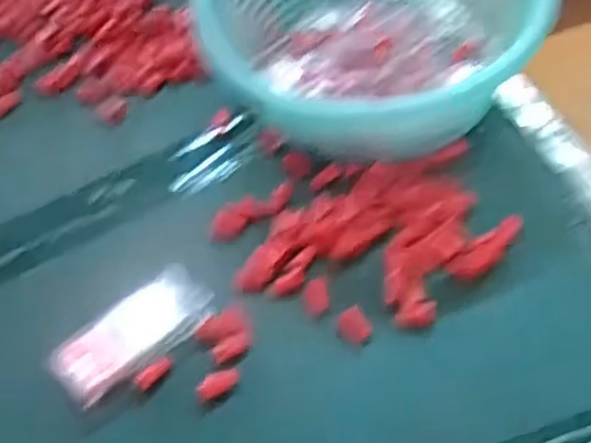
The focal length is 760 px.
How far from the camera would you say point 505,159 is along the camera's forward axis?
0.583 meters

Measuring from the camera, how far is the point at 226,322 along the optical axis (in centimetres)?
52.8

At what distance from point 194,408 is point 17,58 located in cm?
41.3

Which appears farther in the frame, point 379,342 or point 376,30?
point 376,30

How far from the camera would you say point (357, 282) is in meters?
0.542

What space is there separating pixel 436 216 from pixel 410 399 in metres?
0.142

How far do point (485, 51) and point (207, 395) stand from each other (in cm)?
36.6

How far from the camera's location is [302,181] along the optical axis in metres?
0.608

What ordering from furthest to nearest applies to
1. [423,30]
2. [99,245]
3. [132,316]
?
[423,30] > [99,245] > [132,316]

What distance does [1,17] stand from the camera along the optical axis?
0.765 metres

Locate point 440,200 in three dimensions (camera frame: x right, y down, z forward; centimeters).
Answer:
(11.0, -1.6, 57.0)

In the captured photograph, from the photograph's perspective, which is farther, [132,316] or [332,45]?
[332,45]

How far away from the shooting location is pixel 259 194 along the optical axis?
0.608 meters

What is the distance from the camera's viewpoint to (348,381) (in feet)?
1.650

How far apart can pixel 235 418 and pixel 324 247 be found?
0.142m

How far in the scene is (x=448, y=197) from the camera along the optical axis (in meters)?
0.570

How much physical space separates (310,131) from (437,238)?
12.6 cm

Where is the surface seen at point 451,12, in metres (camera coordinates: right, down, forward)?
(0.140, -0.188, 0.678)

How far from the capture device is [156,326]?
53.1 cm

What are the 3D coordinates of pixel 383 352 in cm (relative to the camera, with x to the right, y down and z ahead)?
(5.9, 8.8, 51.2)

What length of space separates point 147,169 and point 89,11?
0.716 ft

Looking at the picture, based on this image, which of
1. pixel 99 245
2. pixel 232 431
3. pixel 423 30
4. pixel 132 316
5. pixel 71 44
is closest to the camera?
pixel 232 431

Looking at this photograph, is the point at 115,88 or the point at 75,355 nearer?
the point at 75,355
